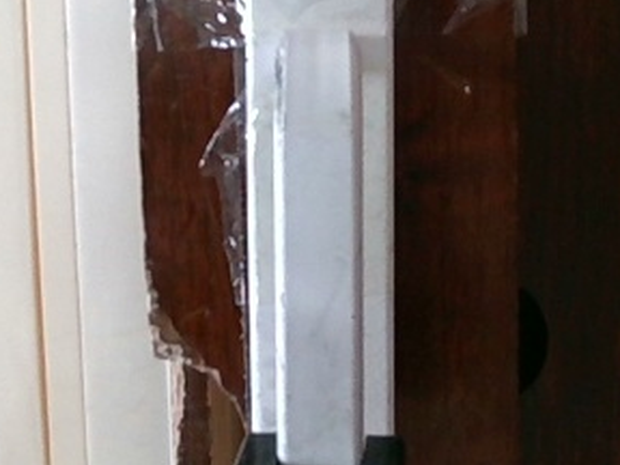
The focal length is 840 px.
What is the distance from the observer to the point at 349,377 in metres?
0.137

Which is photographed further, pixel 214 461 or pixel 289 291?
pixel 214 461

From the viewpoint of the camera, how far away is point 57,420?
276mm

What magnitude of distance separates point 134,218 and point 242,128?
10.6cm

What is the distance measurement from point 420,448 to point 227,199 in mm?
68

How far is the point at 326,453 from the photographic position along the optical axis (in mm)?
138

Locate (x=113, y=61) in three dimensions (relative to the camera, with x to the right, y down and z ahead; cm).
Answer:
(-6.0, -5.3, 26.0)

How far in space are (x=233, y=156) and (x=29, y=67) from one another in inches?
4.70

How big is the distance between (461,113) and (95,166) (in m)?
0.136

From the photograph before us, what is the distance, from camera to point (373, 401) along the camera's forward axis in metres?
0.155

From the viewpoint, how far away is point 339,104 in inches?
5.24

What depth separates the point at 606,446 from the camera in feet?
0.876

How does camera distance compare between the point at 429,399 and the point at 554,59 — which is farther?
the point at 554,59

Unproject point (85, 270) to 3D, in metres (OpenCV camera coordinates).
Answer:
(-0.070, 0.011, 0.269)

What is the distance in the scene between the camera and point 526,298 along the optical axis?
0.259m

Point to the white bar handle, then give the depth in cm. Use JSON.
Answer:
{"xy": [319, 268], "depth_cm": 13.5}

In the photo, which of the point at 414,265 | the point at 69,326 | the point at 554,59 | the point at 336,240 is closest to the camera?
the point at 336,240

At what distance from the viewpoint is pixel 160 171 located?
175 millimetres
